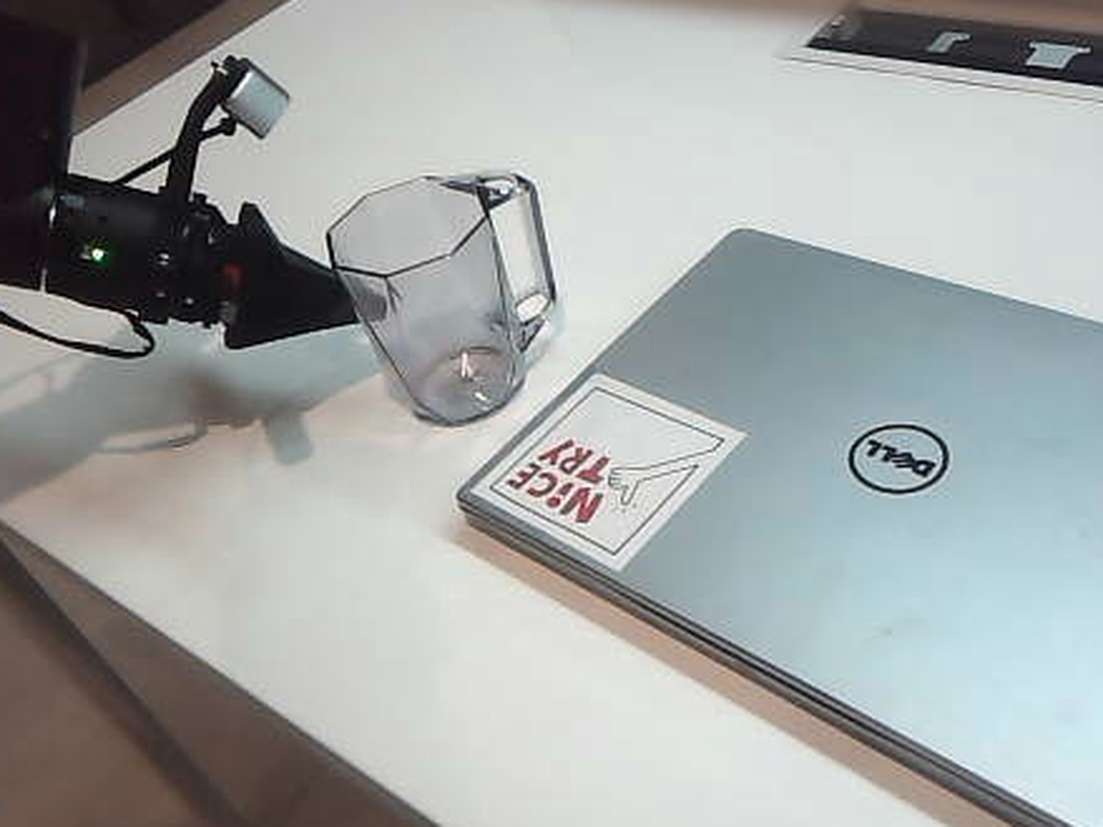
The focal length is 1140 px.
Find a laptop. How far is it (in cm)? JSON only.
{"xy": [973, 561], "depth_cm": 43.4}
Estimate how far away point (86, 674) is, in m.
1.09
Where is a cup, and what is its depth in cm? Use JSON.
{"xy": [440, 307], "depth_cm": 54.4}
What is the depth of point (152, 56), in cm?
304.8
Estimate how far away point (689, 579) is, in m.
0.46
